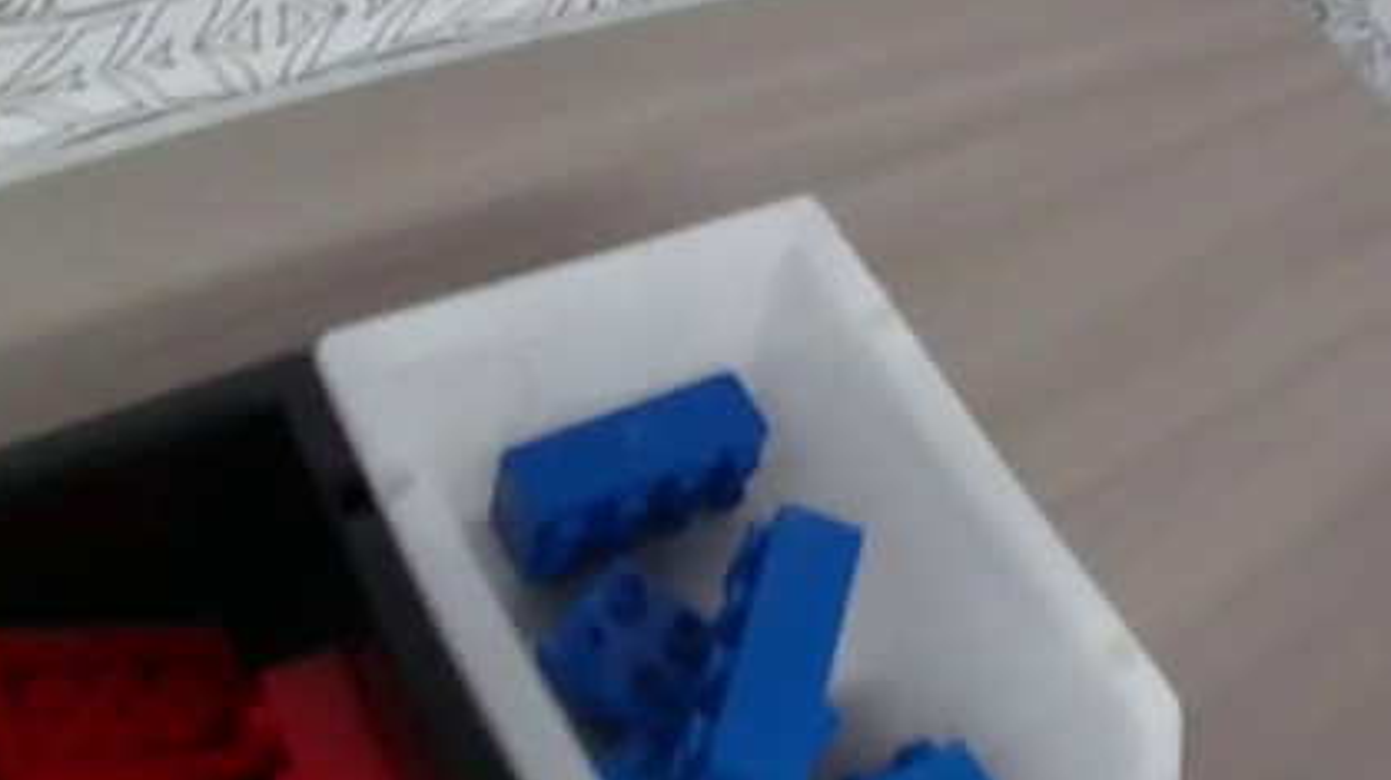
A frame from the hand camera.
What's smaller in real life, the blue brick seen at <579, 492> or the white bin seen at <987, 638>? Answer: The blue brick
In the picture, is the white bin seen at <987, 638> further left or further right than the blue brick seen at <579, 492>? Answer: Right
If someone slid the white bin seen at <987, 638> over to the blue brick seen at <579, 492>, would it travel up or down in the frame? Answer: Up
